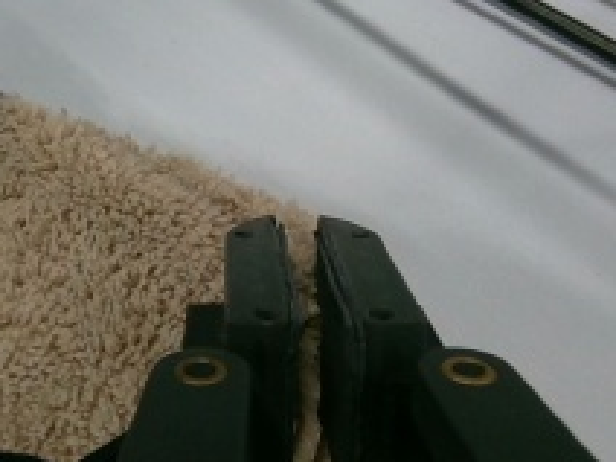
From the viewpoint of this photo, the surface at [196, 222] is 11.6 centimetres away.
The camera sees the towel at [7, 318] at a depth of 11.3 centimetres.
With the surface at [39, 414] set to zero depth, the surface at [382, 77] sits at 5.2 centimetres.
